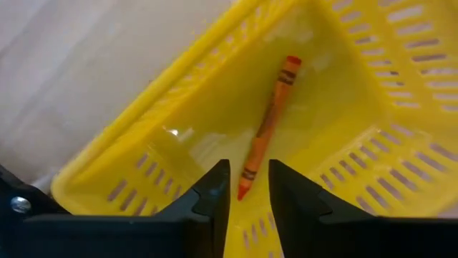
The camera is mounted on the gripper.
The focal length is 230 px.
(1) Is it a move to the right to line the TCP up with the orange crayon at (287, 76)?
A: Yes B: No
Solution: A
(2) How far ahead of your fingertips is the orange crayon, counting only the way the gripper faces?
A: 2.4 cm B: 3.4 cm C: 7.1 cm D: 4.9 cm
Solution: B
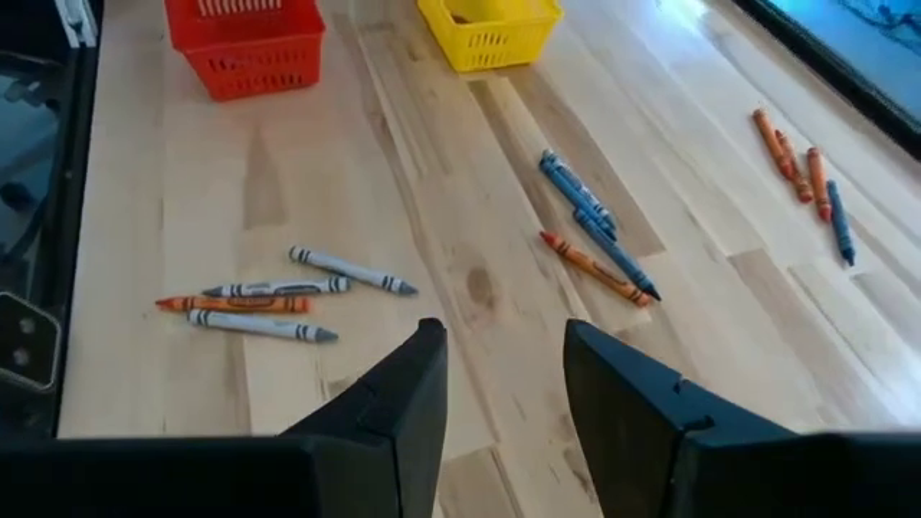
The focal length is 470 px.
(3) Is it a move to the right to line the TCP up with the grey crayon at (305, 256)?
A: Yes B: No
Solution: B
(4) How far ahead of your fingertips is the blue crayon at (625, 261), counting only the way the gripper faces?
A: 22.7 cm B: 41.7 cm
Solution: A
